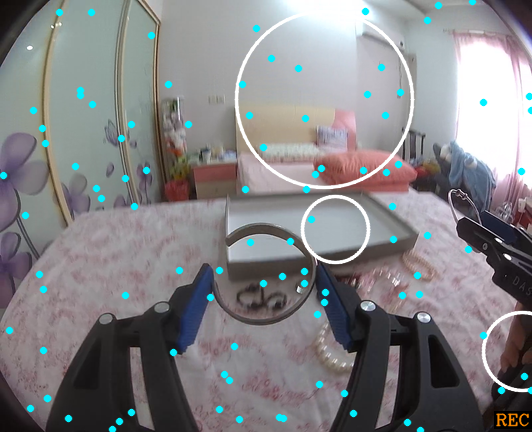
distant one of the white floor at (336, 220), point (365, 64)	Point (365, 64)
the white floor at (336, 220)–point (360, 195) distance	0.129 m
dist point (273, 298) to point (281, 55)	2.465 m
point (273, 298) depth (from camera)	0.233 m
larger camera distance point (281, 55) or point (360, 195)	Point (281, 55)
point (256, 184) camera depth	1.416 m
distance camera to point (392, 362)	0.139 m
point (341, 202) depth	0.459 m
